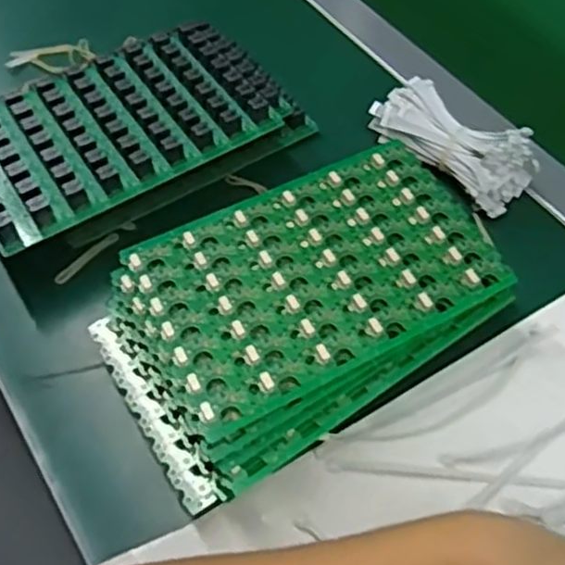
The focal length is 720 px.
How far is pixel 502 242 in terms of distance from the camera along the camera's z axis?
18.62 inches

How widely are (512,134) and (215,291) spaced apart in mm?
223

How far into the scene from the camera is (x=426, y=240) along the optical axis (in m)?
0.403

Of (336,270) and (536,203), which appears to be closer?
(336,270)

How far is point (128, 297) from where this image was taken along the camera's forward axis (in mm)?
393

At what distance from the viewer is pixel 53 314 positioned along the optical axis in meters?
0.461

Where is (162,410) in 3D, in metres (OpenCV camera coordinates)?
(-0.062, 0.066, 0.397)

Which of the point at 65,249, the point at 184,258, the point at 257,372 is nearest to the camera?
the point at 257,372

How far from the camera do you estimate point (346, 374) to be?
1.212 feet

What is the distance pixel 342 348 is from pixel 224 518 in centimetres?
10.2

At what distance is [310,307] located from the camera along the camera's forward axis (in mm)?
385

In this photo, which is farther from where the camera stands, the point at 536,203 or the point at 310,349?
the point at 536,203

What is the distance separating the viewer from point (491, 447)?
40.0cm

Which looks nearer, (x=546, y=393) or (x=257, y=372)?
(x=257, y=372)

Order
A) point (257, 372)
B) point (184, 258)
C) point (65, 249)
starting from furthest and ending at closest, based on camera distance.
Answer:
point (65, 249) > point (184, 258) > point (257, 372)

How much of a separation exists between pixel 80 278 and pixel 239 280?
12.7cm

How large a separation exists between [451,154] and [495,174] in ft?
0.109

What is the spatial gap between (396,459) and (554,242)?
0.606 ft

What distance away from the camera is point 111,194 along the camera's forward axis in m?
0.449

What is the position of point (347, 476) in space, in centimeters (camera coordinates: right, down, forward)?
(3.5, 10.0, 39.2)

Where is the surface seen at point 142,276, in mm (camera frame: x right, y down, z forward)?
(-74, -4, 394)

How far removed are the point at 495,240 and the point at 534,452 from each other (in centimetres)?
14.3

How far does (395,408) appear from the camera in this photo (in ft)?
1.357
